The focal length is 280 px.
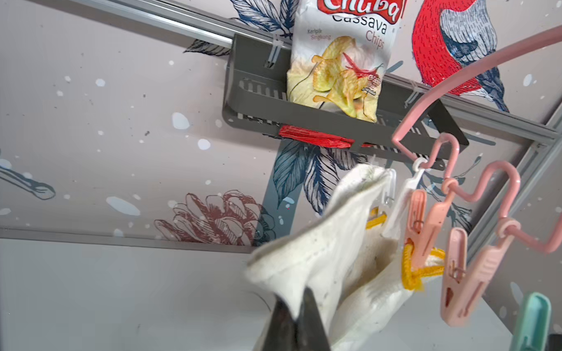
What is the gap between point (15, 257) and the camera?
1.602ft

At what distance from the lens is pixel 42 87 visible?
439 millimetres

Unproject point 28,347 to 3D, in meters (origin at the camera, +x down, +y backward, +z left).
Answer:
(0.209, -0.404, 0.332)

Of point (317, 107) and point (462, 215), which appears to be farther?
point (462, 215)

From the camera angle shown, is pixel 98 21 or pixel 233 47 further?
pixel 98 21

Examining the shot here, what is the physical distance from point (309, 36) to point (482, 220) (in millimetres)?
765

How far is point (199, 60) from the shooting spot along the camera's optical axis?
1.528 ft

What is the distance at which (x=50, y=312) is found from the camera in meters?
0.443

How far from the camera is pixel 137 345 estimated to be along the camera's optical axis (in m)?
0.442

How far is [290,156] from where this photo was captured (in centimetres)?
60.8

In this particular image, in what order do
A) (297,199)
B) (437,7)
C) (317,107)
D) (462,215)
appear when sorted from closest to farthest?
(317,107) < (437,7) < (297,199) < (462,215)

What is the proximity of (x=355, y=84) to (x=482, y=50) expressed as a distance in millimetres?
382

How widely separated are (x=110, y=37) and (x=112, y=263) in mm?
363

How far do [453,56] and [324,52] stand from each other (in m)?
0.350

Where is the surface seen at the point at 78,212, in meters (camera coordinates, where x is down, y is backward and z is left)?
(0.063, -0.560, 0.389)

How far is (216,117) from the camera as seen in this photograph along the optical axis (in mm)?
527

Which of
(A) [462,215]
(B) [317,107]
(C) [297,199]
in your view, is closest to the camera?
(B) [317,107]

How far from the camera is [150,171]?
0.554 meters

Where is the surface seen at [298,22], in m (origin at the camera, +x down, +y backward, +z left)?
(-0.207, -0.378, -0.026)

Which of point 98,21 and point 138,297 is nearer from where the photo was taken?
point 98,21

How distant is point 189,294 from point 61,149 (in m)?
0.325

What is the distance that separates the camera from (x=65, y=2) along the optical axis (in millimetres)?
383

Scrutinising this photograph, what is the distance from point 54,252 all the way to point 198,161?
0.276 meters
